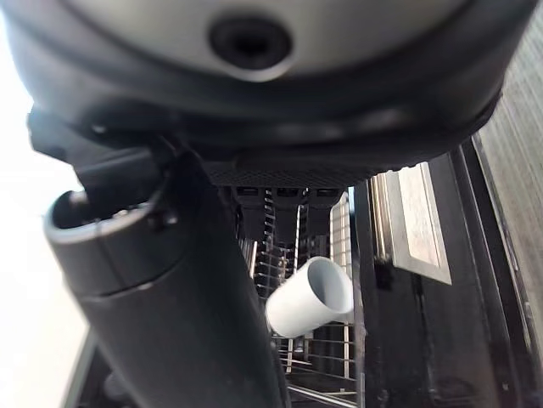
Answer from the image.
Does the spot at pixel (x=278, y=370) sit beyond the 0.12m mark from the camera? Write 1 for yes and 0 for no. 0
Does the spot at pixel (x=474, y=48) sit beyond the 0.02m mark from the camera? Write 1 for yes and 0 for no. 1
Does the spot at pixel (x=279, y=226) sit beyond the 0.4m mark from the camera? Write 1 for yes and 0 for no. 0
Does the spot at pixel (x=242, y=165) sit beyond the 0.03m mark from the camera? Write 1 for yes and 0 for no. 1
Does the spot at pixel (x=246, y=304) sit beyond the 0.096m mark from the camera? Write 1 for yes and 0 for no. 0
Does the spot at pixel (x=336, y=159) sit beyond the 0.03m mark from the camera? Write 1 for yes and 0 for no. 1
